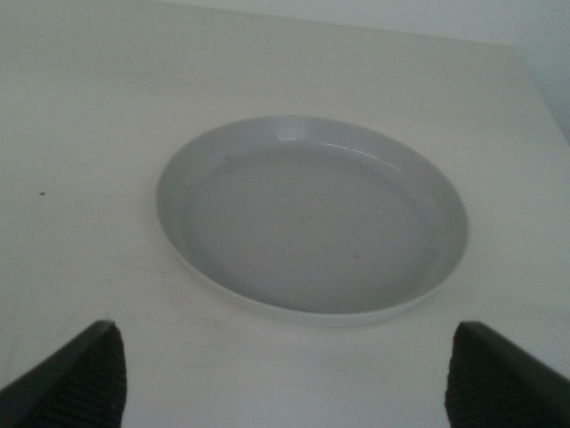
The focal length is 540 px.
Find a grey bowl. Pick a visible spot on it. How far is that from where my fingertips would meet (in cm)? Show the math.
Where the fingertips would meet: pixel (287, 361), depth ~ 11.9 cm
Grey bowl: pixel (312, 214), depth ~ 33.1 cm
Forward = object depth - fingertip depth = 33.1 - 11.9 = 21.2 cm
Right of the fingertips ~ 2.9 cm
Down from the fingertips ~ -3.3 cm
Straight-line distance = sqrt(forward**2 + right**2 + down**2) = sqrt(21.2**2 + 2.9**2 + (-3.3)**2) = 21.7 cm
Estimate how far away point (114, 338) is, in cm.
10.9
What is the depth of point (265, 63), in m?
0.499
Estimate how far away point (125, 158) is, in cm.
36.6
